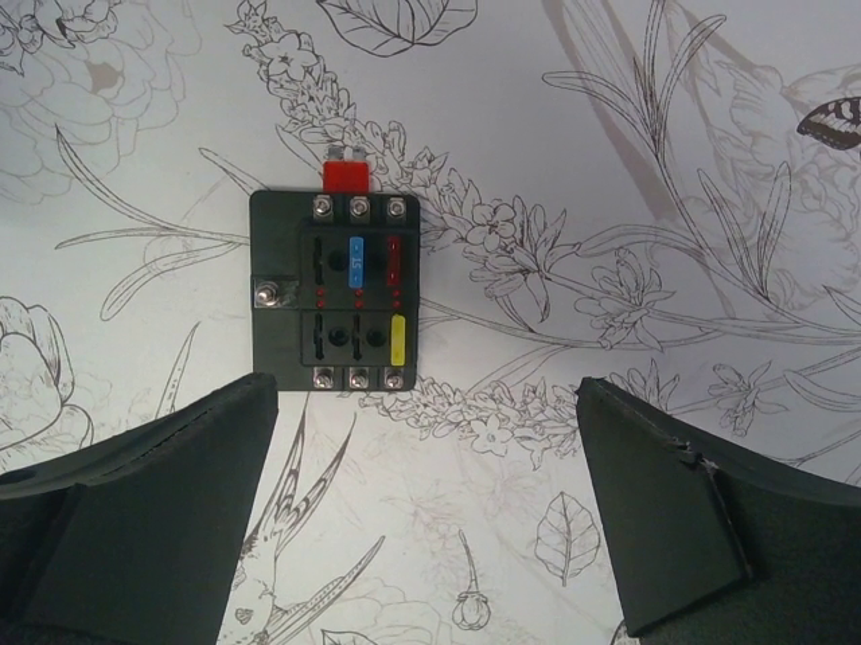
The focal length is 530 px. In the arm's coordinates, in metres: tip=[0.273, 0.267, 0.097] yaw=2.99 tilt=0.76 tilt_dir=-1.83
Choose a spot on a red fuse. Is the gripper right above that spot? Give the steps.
Red fuse: at (393, 272)
Where the gripper would land: (405, 353)
Error right in the picture ≈ -0.005 m
Error up in the picture ≈ 0.032 m
Picture right, in the arm's axes = (cos(yaw), sin(yaw)) = (cos(2.99), sin(2.99)) = (-0.989, 0.151)
Picture up, in the arm's axes = (-sin(yaw), cos(yaw)) = (-0.151, -0.989)
Move = error right × picture right + error up × picture up = -0.005 × (-0.989, 0.151) + 0.032 × (-0.151, -0.989) = (0.000, -0.032) m
Target = tip + move = (0.273, 0.267) + (0.000, -0.032) = (0.273, 0.235) m
Length of the move = √(0.000² + (-0.032)²) = 0.032 m
Lined up (within 0.02 m)? 0.032 ≥ 0.02, so no
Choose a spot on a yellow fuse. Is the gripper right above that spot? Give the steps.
Yellow fuse: at (398, 323)
Where the gripper would land: (405, 353)
Error right in the picture ≈ -0.003 m
Error up in the picture ≈ 0.012 m
Picture right, in the arm's axes = (cos(yaw), sin(yaw)) = (cos(2.99), sin(2.99)) = (-0.989, 0.151)
Picture up, in the arm's axes = (-sin(yaw), cos(yaw)) = (-0.151, -0.989)
Move = error right × picture right + error up × picture up = -0.003 × (-0.989, 0.151) + 0.012 × (-0.151, -0.989) = (0.001, -0.012) m
Target = tip + move = (0.273, 0.267) + (0.001, -0.012) = (0.274, 0.255) m
Length of the move = √(0.001² + (-0.012)²) = 0.012 m
Lined up (within 0.02 m)? 0.012 < 0.02, so yes
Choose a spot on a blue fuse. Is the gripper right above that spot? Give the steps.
Blue fuse: at (357, 242)
Where the gripper would land: (405, 353)
Error right in the picture ≈ -0.018 m
Error up in the picture ≈ 0.043 m
Picture right, in the arm's axes = (cos(yaw), sin(yaw)) = (cos(2.99), sin(2.99)) = (-0.989, 0.151)
Picture up, in the arm's axes = (-sin(yaw), cos(yaw)) = (-0.151, -0.989)
Move = error right × picture right + error up × picture up = -0.018 × (-0.989, 0.151) + 0.043 × (-0.151, -0.989) = (0.011, -0.045) m
Target = tip + move = (0.273, 0.267) + (0.011, -0.045) = (0.284, 0.222) m
Length of the move = √(0.011² + (-0.045)²) = 0.046 m
Lined up (within 0.02 m)? 0.046 ≥ 0.02, so no
